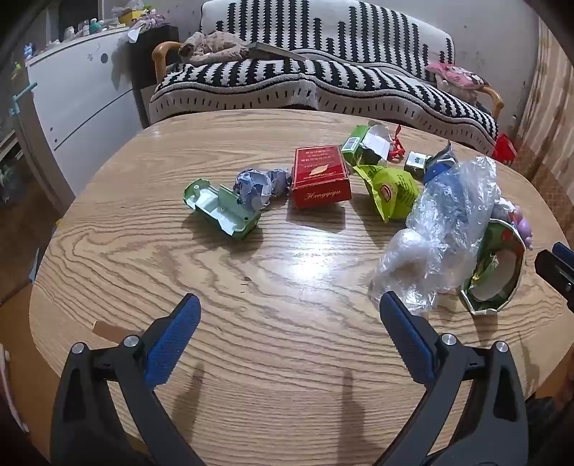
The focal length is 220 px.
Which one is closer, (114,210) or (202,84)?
(114,210)

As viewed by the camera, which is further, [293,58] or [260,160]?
[293,58]

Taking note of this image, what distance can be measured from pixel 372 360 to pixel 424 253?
0.091m

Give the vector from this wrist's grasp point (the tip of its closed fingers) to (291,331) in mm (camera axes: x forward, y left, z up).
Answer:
(17, -3, -37)

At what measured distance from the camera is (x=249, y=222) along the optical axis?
0.604 ft

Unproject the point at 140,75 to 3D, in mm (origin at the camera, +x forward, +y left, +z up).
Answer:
(895, 947, 1007)

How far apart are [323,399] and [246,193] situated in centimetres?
16.5

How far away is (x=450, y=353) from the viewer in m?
0.053

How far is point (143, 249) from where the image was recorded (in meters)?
0.185

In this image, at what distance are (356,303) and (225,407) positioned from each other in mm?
126

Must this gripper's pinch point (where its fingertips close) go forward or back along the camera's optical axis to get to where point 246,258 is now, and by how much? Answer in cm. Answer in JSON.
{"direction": "forward", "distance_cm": 5.5}

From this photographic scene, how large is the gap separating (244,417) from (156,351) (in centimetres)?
9.3

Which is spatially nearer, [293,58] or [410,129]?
[410,129]

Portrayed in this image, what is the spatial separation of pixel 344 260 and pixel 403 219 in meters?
0.078

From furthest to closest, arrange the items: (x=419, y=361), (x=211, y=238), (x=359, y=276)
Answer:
(x=211, y=238), (x=359, y=276), (x=419, y=361)

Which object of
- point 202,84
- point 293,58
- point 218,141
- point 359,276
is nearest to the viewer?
point 359,276

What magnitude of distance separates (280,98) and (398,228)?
0.674 meters

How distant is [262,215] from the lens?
0.217m

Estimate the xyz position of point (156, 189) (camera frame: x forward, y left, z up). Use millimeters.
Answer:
(242, 168, 55)

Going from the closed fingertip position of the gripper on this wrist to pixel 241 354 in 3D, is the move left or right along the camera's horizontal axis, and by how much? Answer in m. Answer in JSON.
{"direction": "left", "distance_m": 0.032}

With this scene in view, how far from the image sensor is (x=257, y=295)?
0.542 feet

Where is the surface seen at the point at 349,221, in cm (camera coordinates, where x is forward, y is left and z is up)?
(21.6, -6.2, 1.1)

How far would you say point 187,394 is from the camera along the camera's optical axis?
0.112m

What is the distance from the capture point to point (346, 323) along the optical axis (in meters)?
0.152

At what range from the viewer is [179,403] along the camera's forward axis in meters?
0.106

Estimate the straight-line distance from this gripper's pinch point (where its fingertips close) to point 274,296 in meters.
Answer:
0.038

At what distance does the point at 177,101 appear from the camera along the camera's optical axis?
0.659 meters
